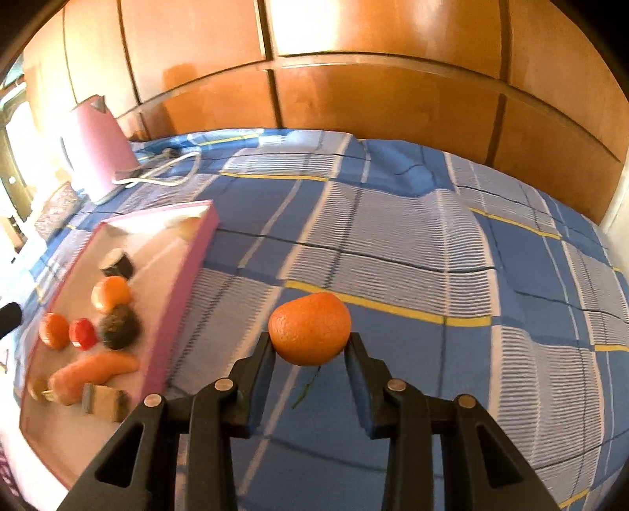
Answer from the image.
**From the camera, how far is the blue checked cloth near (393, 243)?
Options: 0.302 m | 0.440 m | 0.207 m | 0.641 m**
0.207 m

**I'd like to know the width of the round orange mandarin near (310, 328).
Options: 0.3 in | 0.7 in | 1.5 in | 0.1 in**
1.5 in

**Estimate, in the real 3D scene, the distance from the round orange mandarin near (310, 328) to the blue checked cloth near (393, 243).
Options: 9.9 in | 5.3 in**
5.3 in

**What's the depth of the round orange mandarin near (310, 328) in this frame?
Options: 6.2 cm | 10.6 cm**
10.6 cm

